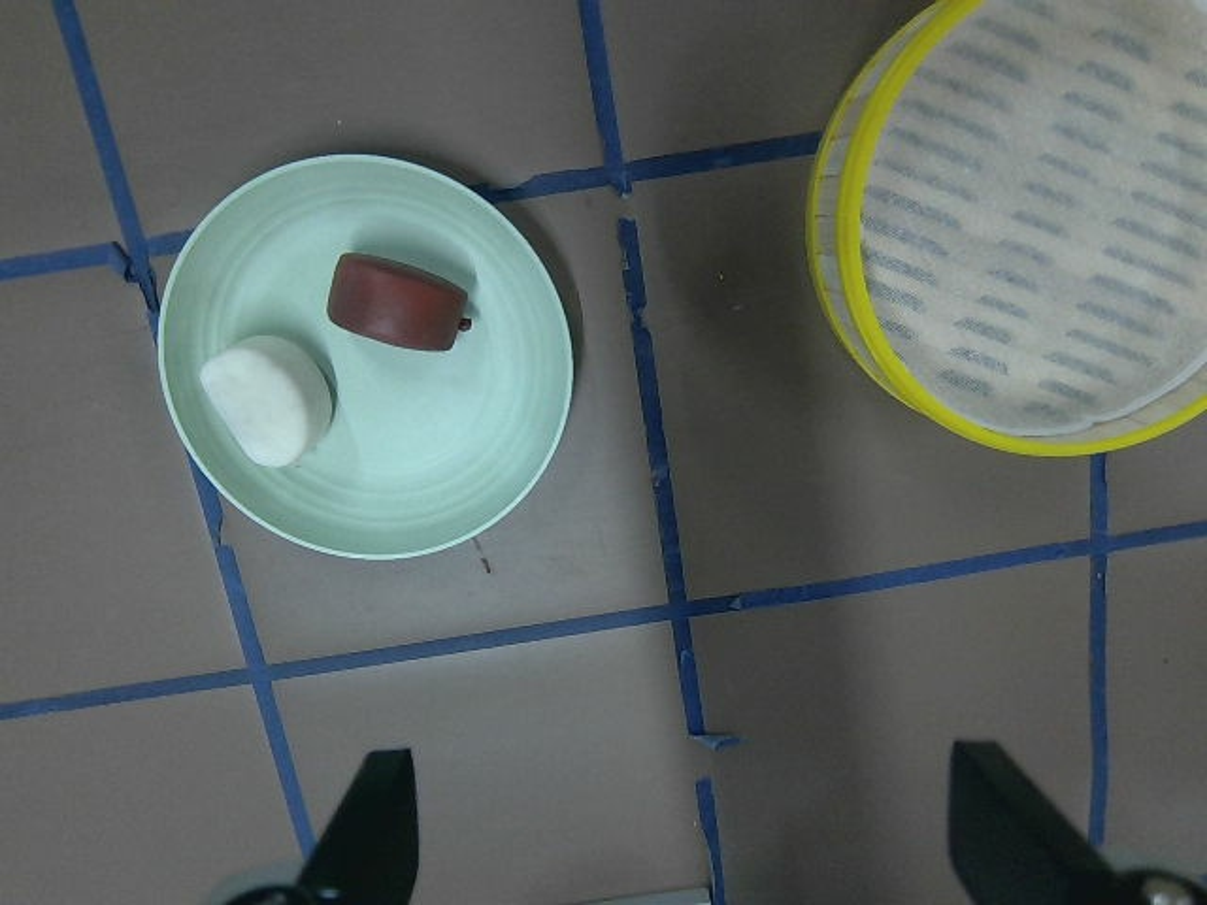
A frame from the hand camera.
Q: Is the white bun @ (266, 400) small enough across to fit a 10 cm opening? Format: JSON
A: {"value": true}
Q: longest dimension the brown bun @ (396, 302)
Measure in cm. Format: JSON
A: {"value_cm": 6.6}
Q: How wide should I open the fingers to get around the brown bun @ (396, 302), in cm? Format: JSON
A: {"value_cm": 3.6}
